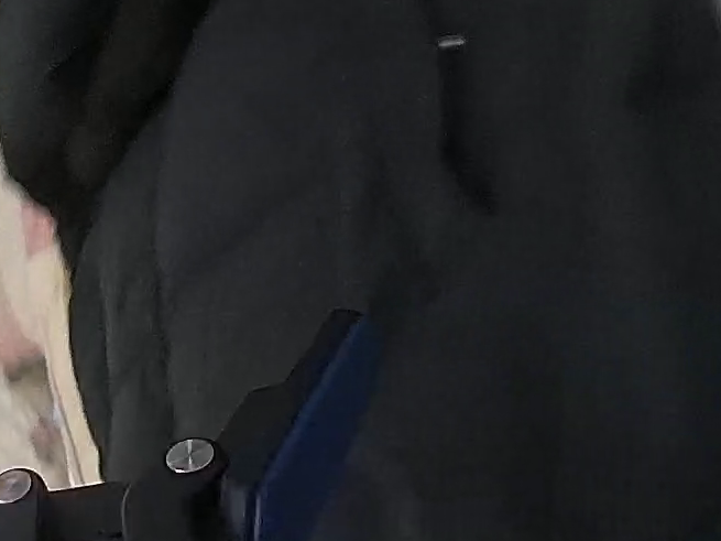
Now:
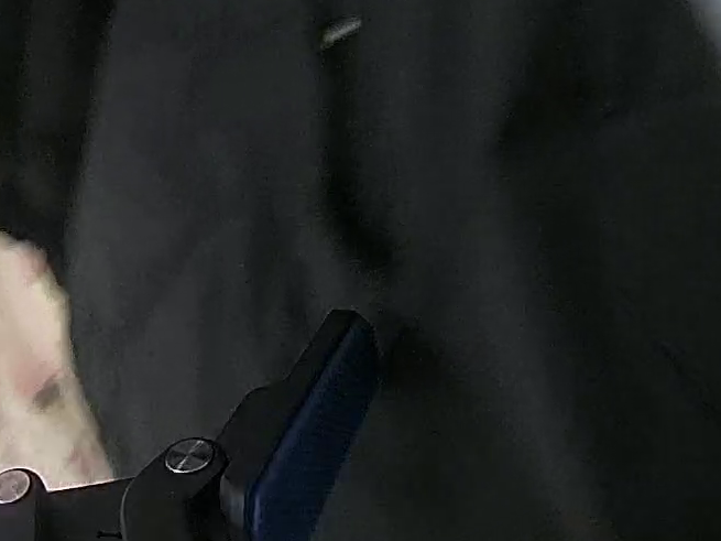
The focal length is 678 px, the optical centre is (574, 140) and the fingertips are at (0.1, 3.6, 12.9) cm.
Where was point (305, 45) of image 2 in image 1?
[418, 46]
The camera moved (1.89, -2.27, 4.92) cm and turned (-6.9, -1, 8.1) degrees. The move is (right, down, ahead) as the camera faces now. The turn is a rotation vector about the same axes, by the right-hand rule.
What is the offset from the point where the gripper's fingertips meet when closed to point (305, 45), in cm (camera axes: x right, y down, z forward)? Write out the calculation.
Same point in image 1: (418, 46)
Lens distortion: too large to triangulate
Depth: about 15.1 cm
Right of the camera: about -6.4 cm
Down from the camera: about -2.3 cm
From the fingertips = (right, down, depth) - fingertips = (-6.4, -2.3, 15.1) - (0.1, 3.6, 12.9) = (-6.5, -5.9, 2.2) cm
Between the fingers? no
